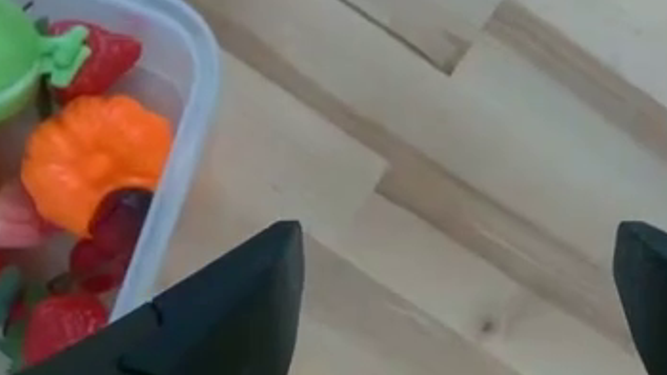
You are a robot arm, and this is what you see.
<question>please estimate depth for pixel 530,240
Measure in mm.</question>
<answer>around 260 mm</answer>
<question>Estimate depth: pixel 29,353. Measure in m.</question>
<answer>around 0.243 m</answer>
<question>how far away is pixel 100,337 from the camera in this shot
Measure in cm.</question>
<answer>around 7.0 cm</answer>
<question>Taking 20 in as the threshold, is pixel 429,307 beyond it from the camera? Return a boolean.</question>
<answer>false</answer>
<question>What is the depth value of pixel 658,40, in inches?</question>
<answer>around 9.8 in</answer>
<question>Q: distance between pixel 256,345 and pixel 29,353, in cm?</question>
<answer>around 19.1 cm</answer>
